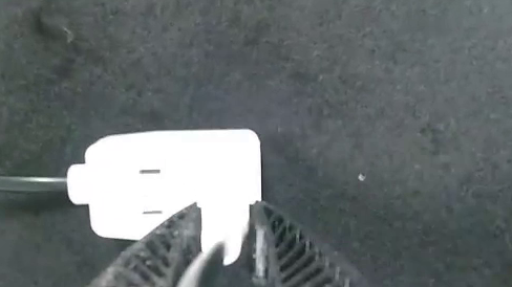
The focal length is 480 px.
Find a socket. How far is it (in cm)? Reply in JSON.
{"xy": [172, 178], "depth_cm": 13.1}
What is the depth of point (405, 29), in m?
0.146
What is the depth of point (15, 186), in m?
0.147
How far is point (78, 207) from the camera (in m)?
0.152
